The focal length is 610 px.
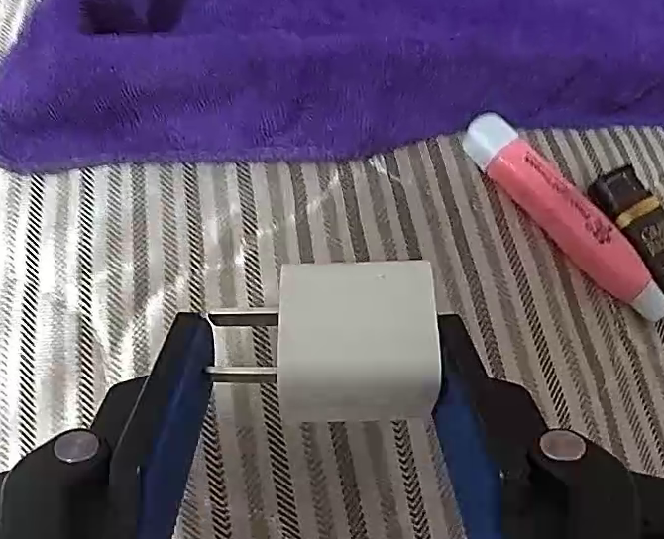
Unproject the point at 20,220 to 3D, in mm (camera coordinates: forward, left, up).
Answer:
(161, 91, 12)

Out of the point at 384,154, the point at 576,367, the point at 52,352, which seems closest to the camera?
the point at 52,352

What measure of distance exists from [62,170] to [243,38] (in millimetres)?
69

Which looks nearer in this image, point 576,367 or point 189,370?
point 189,370

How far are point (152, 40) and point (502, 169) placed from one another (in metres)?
0.114

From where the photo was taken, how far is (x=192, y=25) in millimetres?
200

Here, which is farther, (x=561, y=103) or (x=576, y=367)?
(x=561, y=103)

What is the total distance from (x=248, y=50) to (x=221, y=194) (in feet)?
0.145

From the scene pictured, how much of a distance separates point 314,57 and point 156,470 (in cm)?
11.9

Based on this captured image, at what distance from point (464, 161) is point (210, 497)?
0.131 metres

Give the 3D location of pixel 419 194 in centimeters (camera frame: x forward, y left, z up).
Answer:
(18.8, -2.7, 2.3)

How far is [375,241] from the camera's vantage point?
0.178 metres

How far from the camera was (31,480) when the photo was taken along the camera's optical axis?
7.0 centimetres

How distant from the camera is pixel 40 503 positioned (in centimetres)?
6.6

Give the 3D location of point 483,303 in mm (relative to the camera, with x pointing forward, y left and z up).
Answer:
(175, -44, -11)

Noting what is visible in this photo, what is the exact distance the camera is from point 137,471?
0.075 meters

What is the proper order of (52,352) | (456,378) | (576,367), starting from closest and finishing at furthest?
(456,378) → (52,352) → (576,367)

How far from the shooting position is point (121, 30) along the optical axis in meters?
0.169

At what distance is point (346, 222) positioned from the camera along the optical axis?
179 millimetres

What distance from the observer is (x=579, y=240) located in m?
0.180

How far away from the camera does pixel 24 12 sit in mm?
198

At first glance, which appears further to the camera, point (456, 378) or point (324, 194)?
point (324, 194)

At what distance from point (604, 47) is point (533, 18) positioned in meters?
0.062
